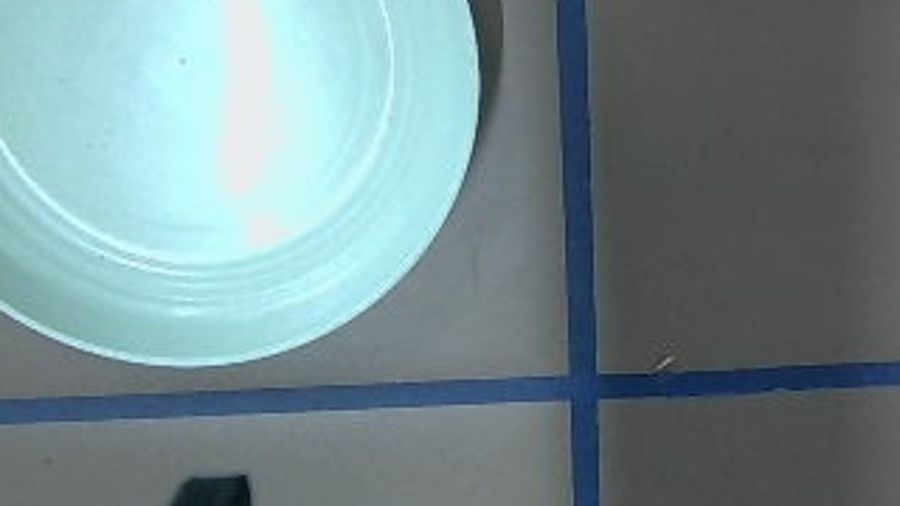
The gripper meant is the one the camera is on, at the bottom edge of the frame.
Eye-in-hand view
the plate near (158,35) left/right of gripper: left
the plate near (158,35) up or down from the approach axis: up
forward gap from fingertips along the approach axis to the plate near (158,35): 11.0 in
